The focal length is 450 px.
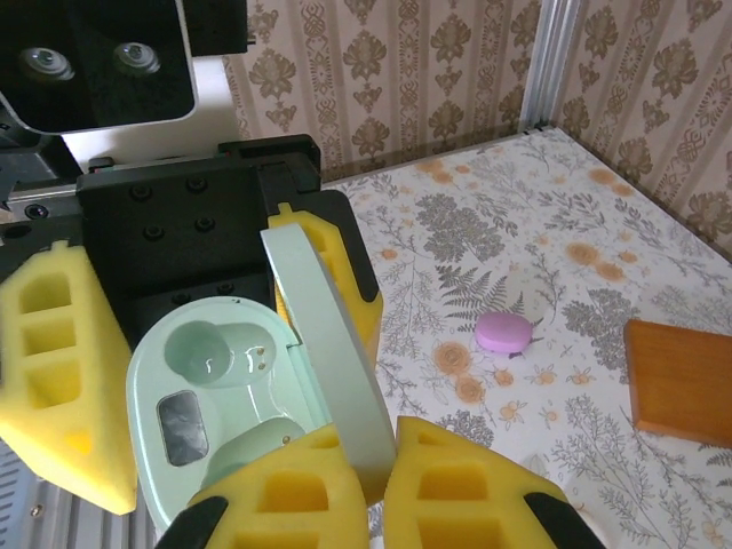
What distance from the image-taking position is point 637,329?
47.5cm

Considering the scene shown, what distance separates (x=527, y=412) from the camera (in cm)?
44.1

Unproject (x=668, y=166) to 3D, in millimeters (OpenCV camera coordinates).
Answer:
(421, -152, 622)

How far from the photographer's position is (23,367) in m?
0.097

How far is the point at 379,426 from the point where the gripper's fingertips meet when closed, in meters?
0.023

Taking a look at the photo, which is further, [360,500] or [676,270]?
[676,270]

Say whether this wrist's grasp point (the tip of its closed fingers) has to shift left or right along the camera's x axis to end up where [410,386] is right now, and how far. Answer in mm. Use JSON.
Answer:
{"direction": "right", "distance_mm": 42}

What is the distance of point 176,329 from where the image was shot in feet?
0.339

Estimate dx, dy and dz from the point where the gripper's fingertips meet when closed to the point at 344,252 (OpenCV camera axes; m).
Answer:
(-0.008, -0.042, 0.037)

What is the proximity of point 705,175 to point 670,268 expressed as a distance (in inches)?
5.39

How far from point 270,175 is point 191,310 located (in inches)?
2.13

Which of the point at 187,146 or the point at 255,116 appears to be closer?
the point at 187,146

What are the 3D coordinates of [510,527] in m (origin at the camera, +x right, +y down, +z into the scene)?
(0.018, 0.032, 0.056)

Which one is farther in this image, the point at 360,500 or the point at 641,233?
the point at 641,233

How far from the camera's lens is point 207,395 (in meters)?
0.099

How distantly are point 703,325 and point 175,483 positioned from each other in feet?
1.900

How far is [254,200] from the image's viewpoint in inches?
5.80

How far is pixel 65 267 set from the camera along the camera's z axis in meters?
0.111

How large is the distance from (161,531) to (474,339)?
44.7cm

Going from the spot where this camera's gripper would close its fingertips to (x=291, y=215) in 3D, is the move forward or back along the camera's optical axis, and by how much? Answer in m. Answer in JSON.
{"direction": "forward", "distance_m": 0.038}

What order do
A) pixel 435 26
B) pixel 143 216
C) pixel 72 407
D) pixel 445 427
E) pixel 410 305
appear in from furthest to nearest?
pixel 435 26 → pixel 410 305 → pixel 445 427 → pixel 143 216 → pixel 72 407

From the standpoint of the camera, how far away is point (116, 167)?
13.9cm

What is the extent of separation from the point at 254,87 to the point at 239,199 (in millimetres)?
578

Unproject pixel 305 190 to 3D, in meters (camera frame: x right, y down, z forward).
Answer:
(-0.020, -0.027, 0.142)

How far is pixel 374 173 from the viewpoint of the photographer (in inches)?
28.76

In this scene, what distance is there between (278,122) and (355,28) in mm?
180

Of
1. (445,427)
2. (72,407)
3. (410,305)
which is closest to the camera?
(72,407)
